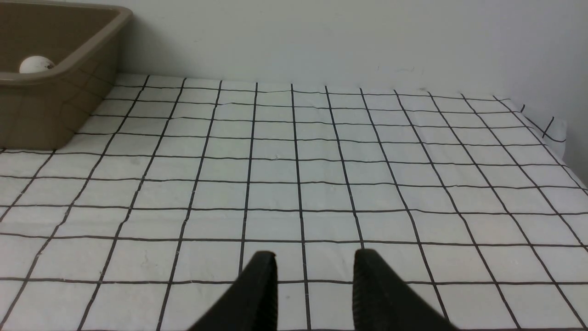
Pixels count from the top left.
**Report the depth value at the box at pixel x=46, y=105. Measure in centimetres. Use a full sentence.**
The box at pixel x=46, y=105 lies at roughly 37.3 centimetres from the camera.

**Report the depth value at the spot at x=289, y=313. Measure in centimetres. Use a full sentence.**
The spot at x=289, y=313 lies at roughly 27.9 centimetres from the camera.

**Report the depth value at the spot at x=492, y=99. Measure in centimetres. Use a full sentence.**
The spot at x=492, y=99 lies at roughly 58.4 centimetres from the camera.

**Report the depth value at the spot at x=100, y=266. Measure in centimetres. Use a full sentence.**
The spot at x=100, y=266 lies at roughly 29.9 centimetres from the camera.

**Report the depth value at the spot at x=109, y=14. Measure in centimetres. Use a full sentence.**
The spot at x=109, y=14 lies at roughly 50.1 centimetres from the camera.

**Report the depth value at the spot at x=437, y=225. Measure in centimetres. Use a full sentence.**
The spot at x=437, y=225 lies at roughly 36.2 centimetres from the camera.

